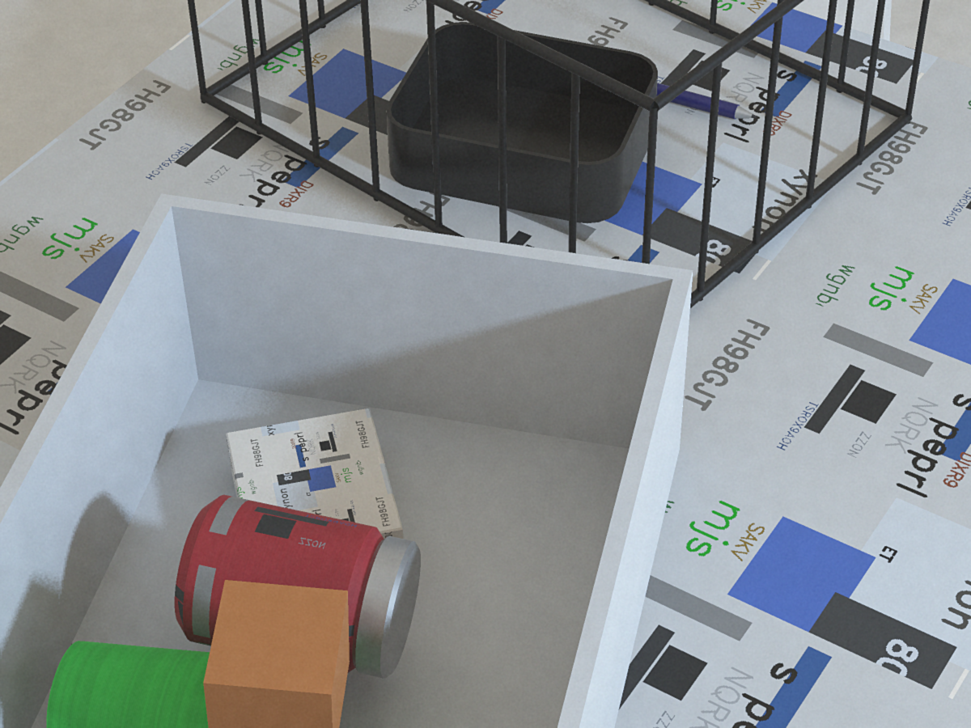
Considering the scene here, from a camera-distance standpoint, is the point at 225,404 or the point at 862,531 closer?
the point at 862,531

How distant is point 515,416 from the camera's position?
103.7 centimetres

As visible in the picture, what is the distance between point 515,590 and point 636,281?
0.511ft

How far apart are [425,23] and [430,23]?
25.3 centimetres

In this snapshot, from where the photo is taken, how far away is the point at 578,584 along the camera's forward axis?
38.23 inches

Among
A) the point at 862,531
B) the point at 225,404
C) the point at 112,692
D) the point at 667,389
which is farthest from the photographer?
the point at 225,404

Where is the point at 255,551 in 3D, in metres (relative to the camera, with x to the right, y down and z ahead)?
(-0.098, 0.080, 0.877)

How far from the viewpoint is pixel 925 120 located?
4.028ft

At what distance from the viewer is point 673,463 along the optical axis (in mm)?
1015

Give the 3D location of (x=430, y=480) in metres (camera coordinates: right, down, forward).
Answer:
(-0.027, 0.057, 1.020)

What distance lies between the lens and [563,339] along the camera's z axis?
992mm

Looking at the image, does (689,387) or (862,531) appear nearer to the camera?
(862,531)

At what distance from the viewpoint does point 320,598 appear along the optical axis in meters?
0.82

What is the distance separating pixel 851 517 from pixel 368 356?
25.1 centimetres

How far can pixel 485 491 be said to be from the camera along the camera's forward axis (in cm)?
101.4

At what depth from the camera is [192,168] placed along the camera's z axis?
1.21 m

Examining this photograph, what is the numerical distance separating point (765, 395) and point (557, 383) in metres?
0.12
